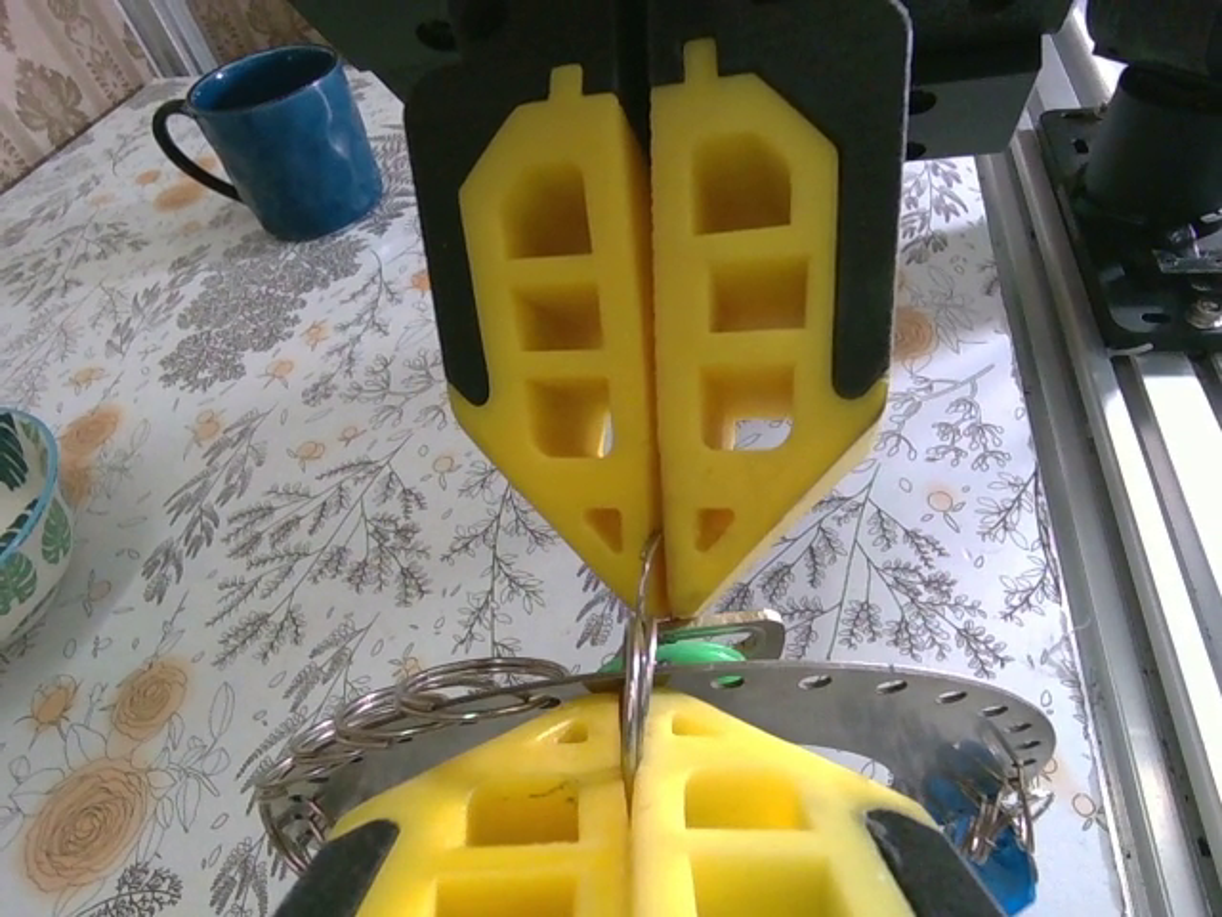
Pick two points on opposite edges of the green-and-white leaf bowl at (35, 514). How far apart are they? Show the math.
Real size ≈ 7.8 cm
Opposite edges: (37, 419), (37, 619)
Size in pixels = 619 − 419 = 200 px
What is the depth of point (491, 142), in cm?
8.5
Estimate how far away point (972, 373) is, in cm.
31.6
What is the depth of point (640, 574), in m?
0.09
